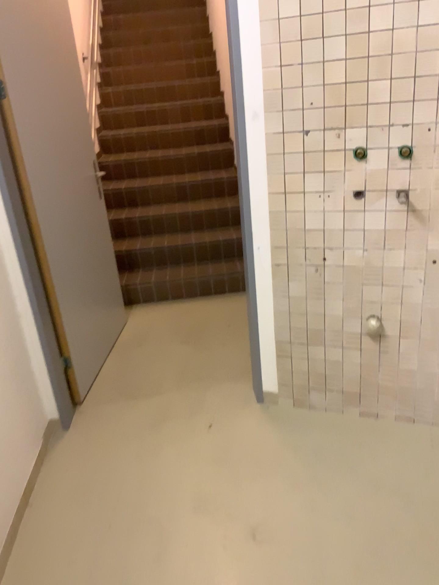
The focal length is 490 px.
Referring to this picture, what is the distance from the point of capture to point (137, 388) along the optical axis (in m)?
2.60

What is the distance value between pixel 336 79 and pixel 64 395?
1735 millimetres

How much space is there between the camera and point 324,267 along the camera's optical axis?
1957 mm

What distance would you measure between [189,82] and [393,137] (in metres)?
3.64

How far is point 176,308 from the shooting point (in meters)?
3.48

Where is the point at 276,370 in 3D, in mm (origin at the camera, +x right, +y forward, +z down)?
(266, 2234, 384)

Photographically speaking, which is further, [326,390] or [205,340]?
[205,340]

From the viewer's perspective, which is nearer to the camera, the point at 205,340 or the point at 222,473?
the point at 222,473

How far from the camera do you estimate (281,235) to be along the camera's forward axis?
6.47 ft

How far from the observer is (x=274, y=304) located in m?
2.11

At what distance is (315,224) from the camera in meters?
1.90

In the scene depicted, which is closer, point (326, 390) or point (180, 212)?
point (326, 390)

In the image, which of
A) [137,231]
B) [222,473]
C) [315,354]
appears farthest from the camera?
[137,231]

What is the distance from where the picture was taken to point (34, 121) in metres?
2.15

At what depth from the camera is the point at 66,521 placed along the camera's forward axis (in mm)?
1814

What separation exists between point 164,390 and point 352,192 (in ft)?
4.60

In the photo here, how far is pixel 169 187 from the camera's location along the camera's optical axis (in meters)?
4.11

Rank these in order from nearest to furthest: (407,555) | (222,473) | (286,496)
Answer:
(407,555), (286,496), (222,473)

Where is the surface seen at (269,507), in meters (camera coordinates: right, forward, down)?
(0.19, 1.79, 0.81)

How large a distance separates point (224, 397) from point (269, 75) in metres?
1.50

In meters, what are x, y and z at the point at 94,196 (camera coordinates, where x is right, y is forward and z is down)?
(-0.74, 2.91, -0.53)

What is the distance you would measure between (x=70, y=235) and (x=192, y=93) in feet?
9.42

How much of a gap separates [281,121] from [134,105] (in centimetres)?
323
